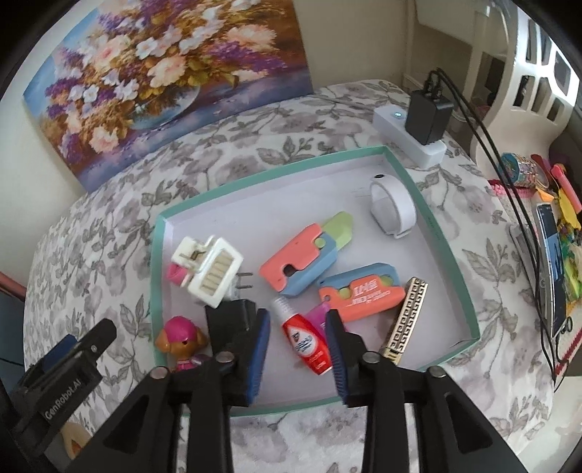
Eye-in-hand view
Q1. If you measured from the camera, how much farther would the spot at pixel [315, 101] be than the spot at pixel [483, 288]? [cm] Answer in JSON.
A1. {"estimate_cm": 16.0}

Q2. If you measured from the camera, how much farther would the spot at pixel [447, 165] be than the spot at pixel [390, 295]? [cm] Answer in JSON.
A2. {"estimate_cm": 7.3}

Q3. If you measured from the camera, how much farther would the spot at pixel [425, 133] be than the spot at pixel [428, 317]? [cm] Answer in JSON.
A3. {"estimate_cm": 3.1}

Q4. how far away is the spot at pixel [288, 309] from the camera in this shot
[cm] Answer in JSON.
A4. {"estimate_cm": 18.4}

Q5. Using depth, how far is the spot at pixel [425, 133] from the spot at pixel [483, 288]? [cm] Answer in JSON.
A5. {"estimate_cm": 19.2}

Q6. Judging from the image, how far is the spot at pixel [428, 317] from the spot at pixel [288, 309]? [cm] Answer in JSON.
A6. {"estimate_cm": 13.1}

